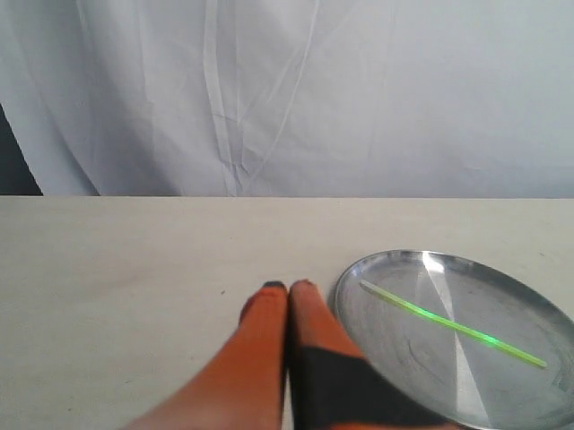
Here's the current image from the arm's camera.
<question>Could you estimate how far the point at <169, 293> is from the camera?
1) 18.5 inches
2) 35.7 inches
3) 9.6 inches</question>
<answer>1</answer>
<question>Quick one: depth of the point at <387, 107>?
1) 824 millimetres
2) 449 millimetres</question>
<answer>1</answer>
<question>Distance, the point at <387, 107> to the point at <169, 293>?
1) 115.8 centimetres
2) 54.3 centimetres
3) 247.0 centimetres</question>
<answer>2</answer>
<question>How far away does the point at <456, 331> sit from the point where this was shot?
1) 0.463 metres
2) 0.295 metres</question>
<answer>1</answer>
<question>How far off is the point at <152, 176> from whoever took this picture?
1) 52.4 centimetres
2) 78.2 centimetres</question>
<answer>2</answer>
